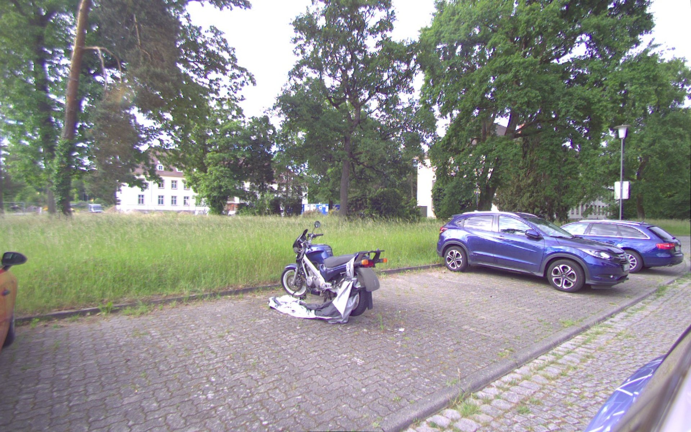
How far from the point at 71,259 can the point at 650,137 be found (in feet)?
199

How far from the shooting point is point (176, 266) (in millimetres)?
6392

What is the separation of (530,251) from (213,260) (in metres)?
6.73

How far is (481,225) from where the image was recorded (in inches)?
375

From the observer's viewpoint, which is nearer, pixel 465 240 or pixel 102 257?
pixel 102 257

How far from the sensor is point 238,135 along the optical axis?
48713mm

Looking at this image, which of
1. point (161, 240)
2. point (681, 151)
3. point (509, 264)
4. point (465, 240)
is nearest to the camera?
point (161, 240)

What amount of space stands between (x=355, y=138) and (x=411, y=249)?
50.7 feet

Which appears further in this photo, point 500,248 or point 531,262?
point 500,248

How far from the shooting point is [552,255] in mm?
7608

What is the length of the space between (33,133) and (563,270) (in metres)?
28.4

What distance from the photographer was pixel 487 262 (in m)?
8.78

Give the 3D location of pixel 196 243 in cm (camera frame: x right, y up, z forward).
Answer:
(-314, -67, 777)

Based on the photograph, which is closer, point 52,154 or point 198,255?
point 198,255

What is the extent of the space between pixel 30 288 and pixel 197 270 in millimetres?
2295

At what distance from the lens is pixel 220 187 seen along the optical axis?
51.6m

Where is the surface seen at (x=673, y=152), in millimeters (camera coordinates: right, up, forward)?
(42986, 7433, 46202)

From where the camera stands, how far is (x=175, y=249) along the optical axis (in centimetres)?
691

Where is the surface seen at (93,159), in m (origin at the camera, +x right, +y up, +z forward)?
(-11.91, 2.44, 17.23)

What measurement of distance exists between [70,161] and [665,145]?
208 ft

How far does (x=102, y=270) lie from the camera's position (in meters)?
5.65

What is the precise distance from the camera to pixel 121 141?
1830cm

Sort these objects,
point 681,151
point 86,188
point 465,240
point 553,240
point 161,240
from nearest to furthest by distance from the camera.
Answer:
1. point 161,240
2. point 553,240
3. point 465,240
4. point 86,188
5. point 681,151
